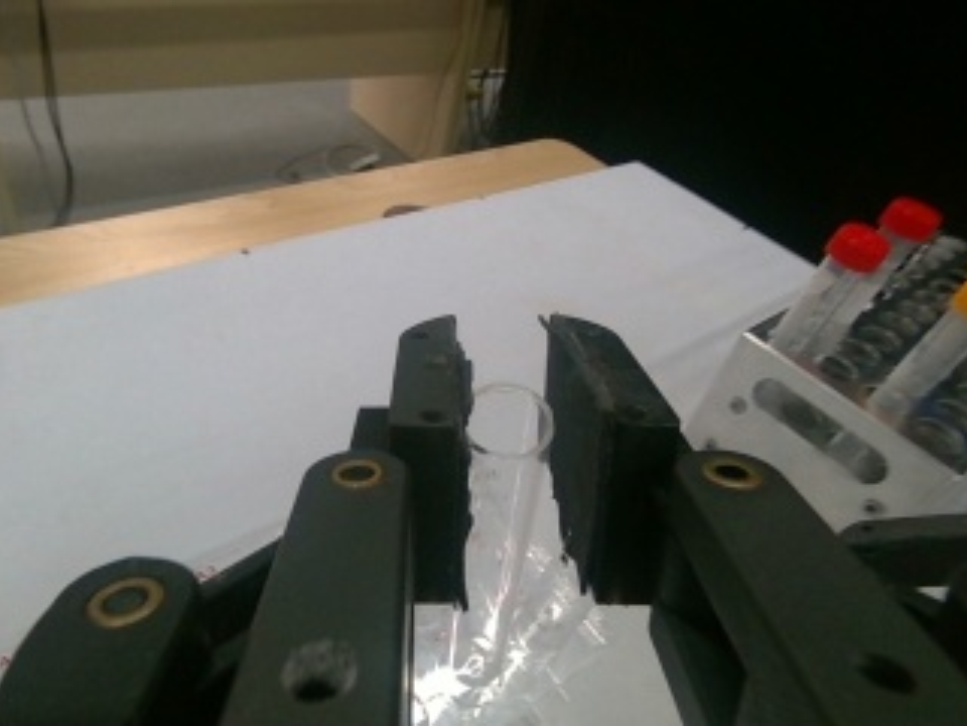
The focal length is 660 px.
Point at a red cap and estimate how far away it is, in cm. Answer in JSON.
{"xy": [856, 246], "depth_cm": 26.4}
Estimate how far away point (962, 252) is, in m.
0.411
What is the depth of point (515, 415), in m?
0.113
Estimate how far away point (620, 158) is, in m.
1.295
